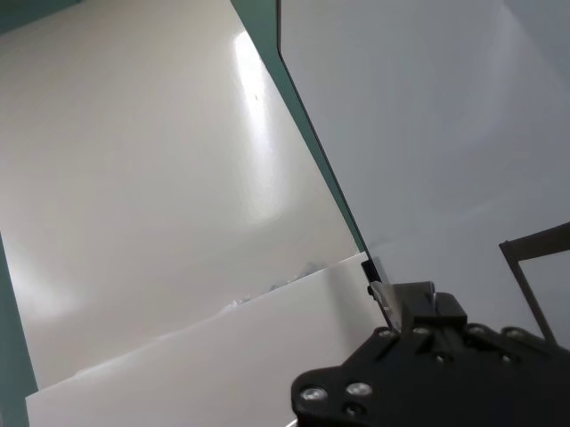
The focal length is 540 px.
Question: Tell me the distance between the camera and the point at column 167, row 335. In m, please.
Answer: The distance from the camera to the point at column 167, row 335 comes out to 1.063 metres.

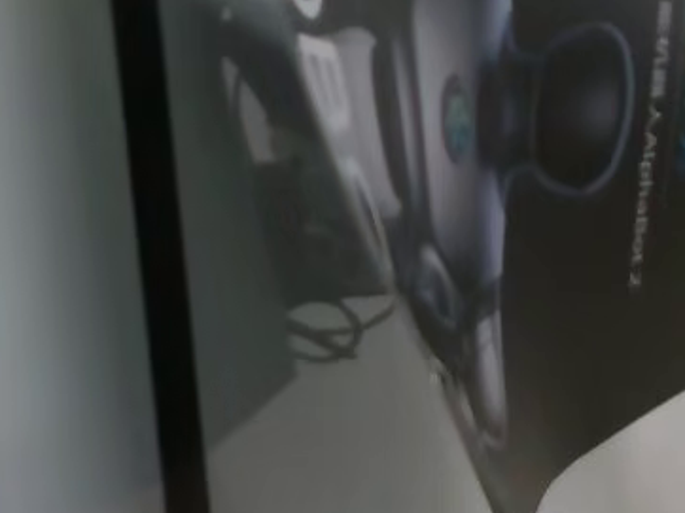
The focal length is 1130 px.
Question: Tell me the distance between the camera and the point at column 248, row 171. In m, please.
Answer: The distance from the camera to the point at column 248, row 171 comes out to 0.253 metres.

